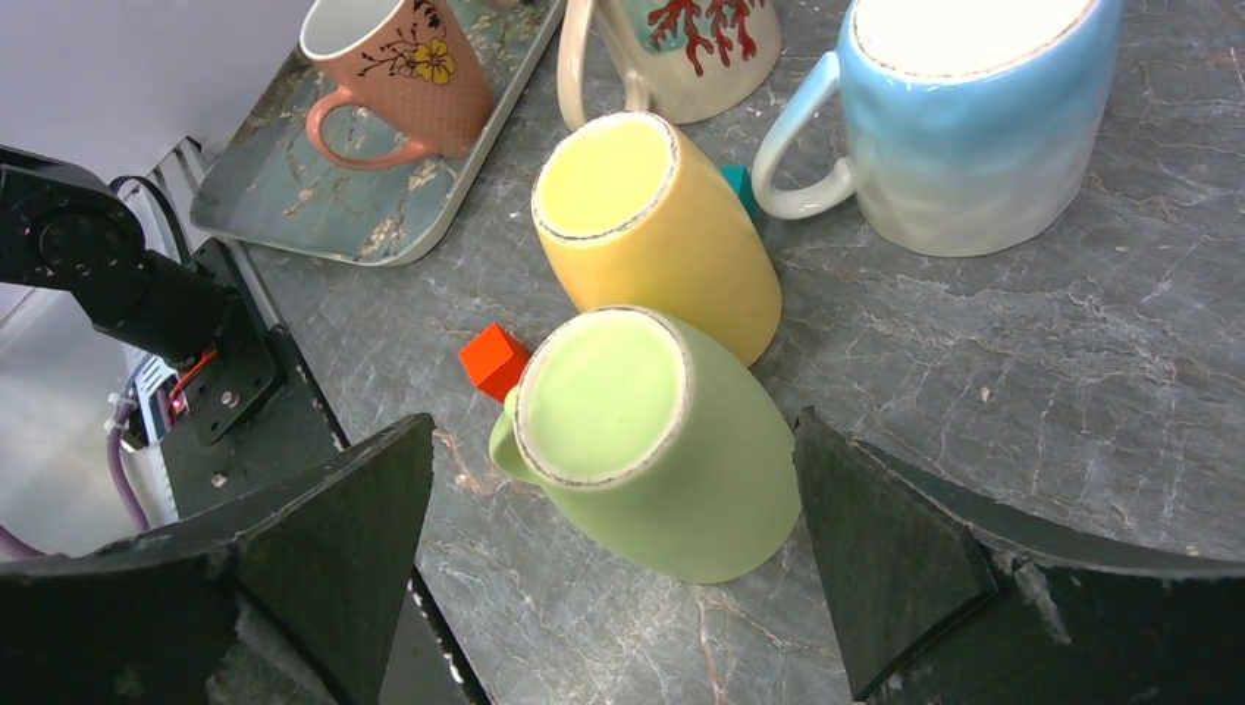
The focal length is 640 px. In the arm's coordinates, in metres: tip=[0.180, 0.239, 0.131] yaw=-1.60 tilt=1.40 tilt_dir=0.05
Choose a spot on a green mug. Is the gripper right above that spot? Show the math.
Green mug: pixel (642, 426)
Where the gripper would land: (645, 453)
Gap right in the image ~ -0.001 m
Gap up in the image ~ 0.008 m
Image right, in the arm's axes = (cos(yaw), sin(yaw)) = (cos(-1.60), sin(-1.60)) = (-0.029, -1.000)
Image up, in the arm's axes = (-sin(yaw), cos(yaw)) = (1.000, -0.029)
Move = gap right * image right + gap up * image up = -0.001 * (-0.029, -1.000) + 0.008 * (1.000, -0.029) = (0.008, 0.001) m
Goal = tip + move = (0.180, 0.239) + (0.008, 0.001) = (0.188, 0.240) m
Length of the move = sqrt(0.008**2 + 0.001**2) = 0.008 m
Lined up (within 0.02 m)? 0.008 < 0.02, so yes
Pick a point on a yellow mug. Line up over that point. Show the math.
Yellow mug: pixel (651, 241)
Where the gripper would land: (645, 453)
Gap right in the image ~ 0.001 m
Gap up in the image ~ 0.074 m
Image right, in the arm's axes = (cos(yaw), sin(yaw)) = (cos(-1.60), sin(-1.60)) = (-0.029, -1.000)
Image up, in the arm's axes = (-sin(yaw), cos(yaw)) = (1.000, -0.029)
Move = gap right * image right + gap up * image up = 0.001 * (-0.029, -1.000) + 0.074 * (1.000, -0.029) = (0.074, -0.003) m
Goal = tip + move = (0.180, 0.239) + (0.074, -0.003) = (0.254, 0.236) m
Length of the move = sqrt(0.074**2 + (-0.003)**2) = 0.074 m
Lined up before the move (within 0.02 m)? 0.074 >= 0.02, so no
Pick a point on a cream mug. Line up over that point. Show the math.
Cream mug: pixel (693, 50)
Where the gripper would land: (645, 453)
Gap right in the image ~ 0.008 m
Gap up in the image ~ 0.227 m
Image right, in the arm's axes = (cos(yaw), sin(yaw)) = (cos(-1.60), sin(-1.60)) = (-0.029, -1.000)
Image up, in the arm's axes = (-sin(yaw), cos(yaw)) = (1.000, -0.029)
Move = gap right * image right + gap up * image up = 0.008 * (-0.029, -1.000) + 0.227 * (1.000, -0.029) = (0.227, -0.015) m
Goal = tip + move = (0.180, 0.239) + (0.227, -0.015) = (0.407, 0.224) m
Length of the move = sqrt(0.227**2 + (-0.015)**2) = 0.227 m
Lined up before the move (within 0.02 m)? 0.227 >= 0.02, so no
